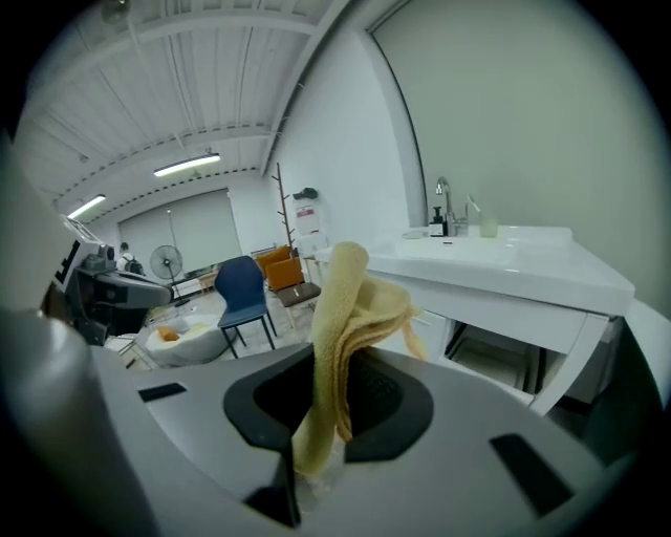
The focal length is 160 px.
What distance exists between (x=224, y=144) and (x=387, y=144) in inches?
124.09

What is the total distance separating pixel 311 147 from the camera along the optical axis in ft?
4.922

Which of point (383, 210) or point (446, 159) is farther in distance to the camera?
point (383, 210)

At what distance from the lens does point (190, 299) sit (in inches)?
111.31

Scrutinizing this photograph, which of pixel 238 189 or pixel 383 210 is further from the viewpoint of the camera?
pixel 238 189

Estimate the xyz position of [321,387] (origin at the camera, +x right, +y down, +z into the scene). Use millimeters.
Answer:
(-10, 80, 88)

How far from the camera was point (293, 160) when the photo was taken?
6.617ft

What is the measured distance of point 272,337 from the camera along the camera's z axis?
142.3cm

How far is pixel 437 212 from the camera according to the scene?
25.56 inches

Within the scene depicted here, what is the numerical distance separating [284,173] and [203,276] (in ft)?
10.392

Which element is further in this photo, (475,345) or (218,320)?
(218,320)

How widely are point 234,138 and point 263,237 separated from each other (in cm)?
249.6

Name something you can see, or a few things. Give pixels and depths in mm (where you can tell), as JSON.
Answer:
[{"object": "cloth", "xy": [343, 326], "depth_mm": 88}, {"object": "cabinet", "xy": [501, 314]}]

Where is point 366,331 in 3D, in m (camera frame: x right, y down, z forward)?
(0.018, 0.040, 0.090)

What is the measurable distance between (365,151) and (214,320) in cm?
225.2

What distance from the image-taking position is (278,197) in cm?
311.0

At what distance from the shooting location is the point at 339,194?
1.357 metres

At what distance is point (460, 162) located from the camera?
61.1cm
